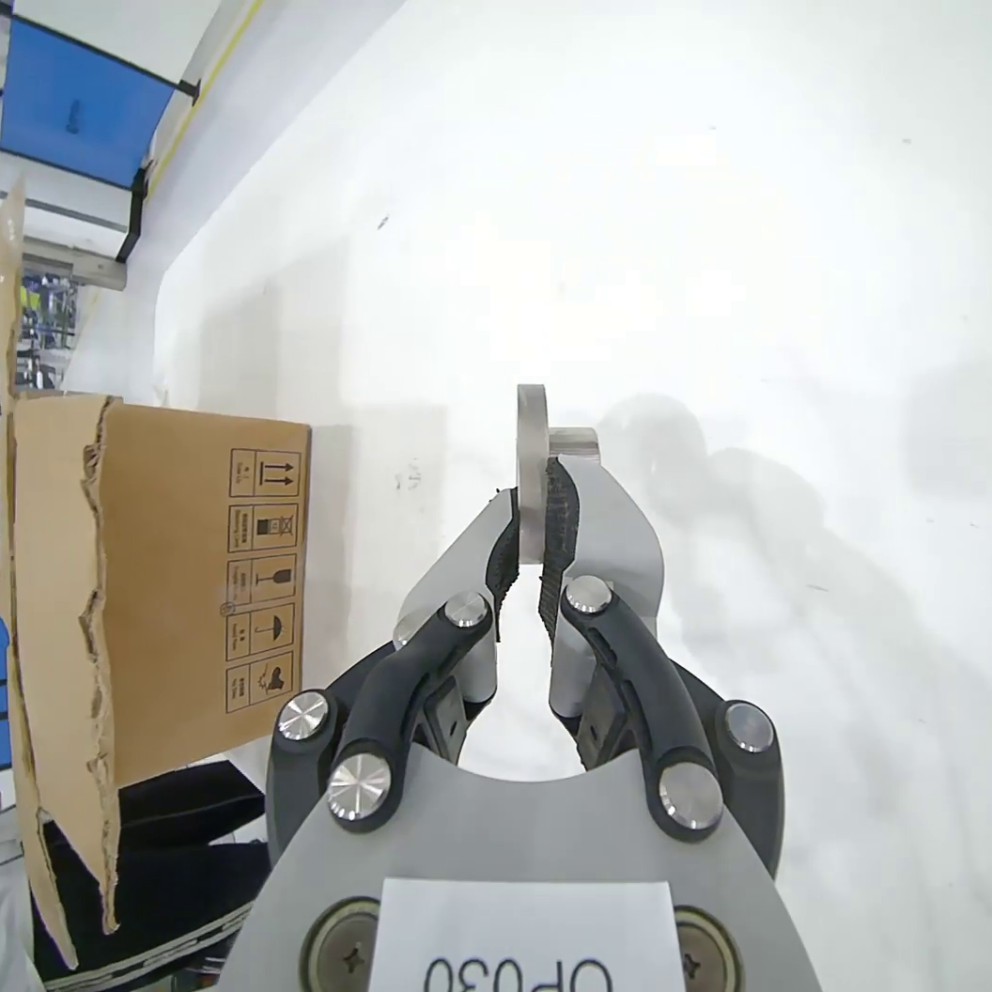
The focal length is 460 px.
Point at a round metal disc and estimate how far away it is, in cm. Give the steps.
Pixel: (530, 397)
Endpoints: (533, 384), (533, 563)
Size in the image = 563 − 384 = 179 px
Actual size ≈ 4.8 cm
Depth = focal length × actual size ÷ size in the image = 460 × 4.8 ÷ 179 = 12.3 cm
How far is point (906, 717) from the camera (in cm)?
12.6
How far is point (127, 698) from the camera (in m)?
0.271
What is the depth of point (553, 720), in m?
0.212
